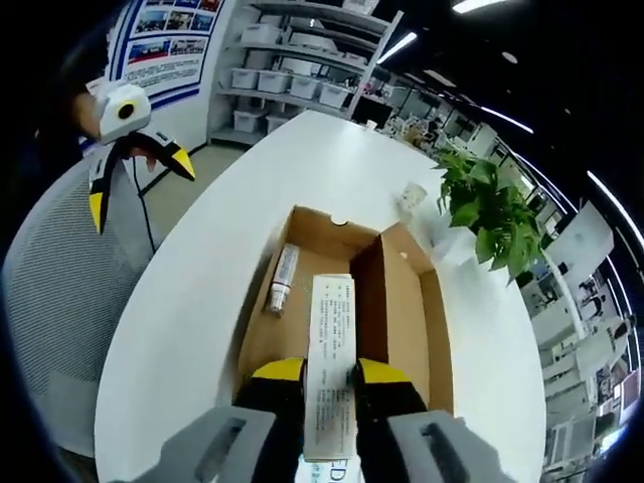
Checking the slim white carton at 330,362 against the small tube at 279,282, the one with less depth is the slim white carton.
